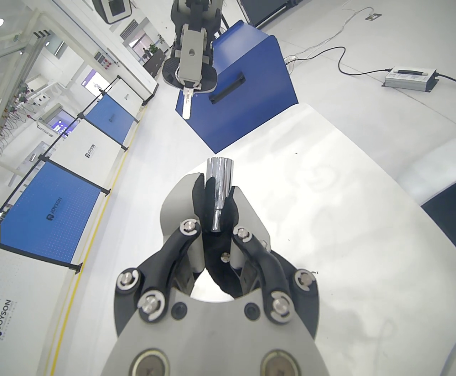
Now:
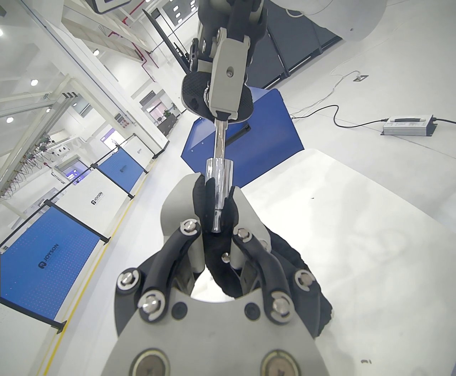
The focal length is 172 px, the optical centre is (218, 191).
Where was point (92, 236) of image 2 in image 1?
[92, 188]
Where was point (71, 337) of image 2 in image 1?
[88, 276]
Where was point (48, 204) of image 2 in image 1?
[43, 159]
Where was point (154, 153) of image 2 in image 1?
[143, 99]
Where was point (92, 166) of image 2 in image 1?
[79, 117]
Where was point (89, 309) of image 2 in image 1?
[101, 251]
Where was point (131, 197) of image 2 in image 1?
[125, 149]
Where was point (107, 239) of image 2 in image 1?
[108, 191]
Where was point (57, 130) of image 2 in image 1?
[33, 76]
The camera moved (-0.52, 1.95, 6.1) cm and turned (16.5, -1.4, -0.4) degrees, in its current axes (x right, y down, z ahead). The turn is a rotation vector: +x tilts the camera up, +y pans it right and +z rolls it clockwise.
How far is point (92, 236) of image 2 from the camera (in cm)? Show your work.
Same point in image 1: (92, 188)
Lens distortion: too large to triangulate
Depth ≈ 293.4 cm
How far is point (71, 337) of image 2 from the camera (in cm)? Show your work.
Same point in image 1: (88, 276)
Lens distortion: too large to triangulate
Depth ≈ 166.7 cm
